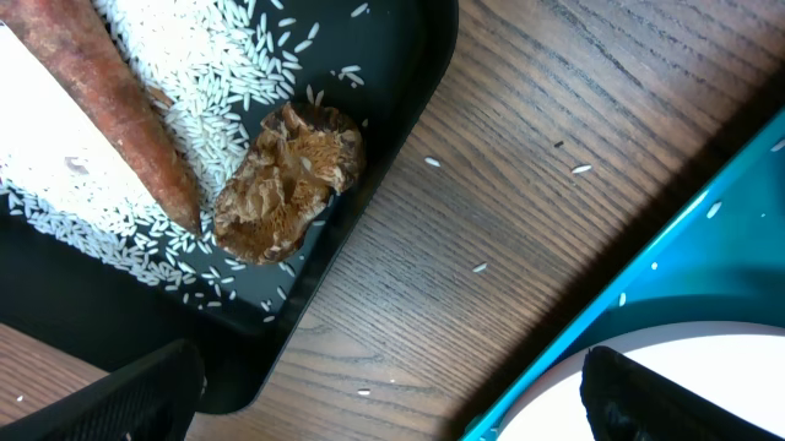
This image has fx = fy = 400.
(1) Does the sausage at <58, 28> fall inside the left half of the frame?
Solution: yes
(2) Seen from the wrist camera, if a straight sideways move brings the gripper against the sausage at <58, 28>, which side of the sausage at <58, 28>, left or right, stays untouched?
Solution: left
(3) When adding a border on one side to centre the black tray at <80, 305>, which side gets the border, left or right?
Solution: left
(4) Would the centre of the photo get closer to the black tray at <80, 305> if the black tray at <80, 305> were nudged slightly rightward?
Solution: yes
